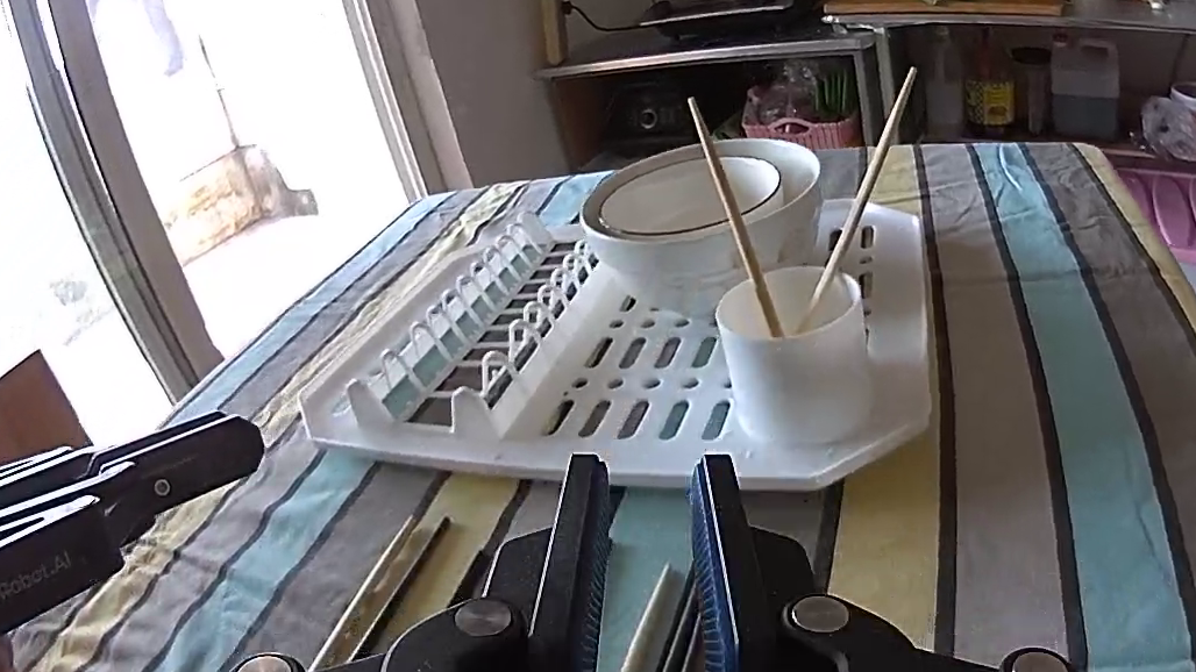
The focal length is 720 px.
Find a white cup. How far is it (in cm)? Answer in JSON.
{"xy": [799, 387], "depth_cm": 30.4}
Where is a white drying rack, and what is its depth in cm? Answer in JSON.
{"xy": [645, 402], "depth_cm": 38.7}
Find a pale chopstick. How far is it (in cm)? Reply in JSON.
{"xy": [761, 281], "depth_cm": 34.3}
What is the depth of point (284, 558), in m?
0.335
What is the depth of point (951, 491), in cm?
29.0
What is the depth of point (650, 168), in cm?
49.9
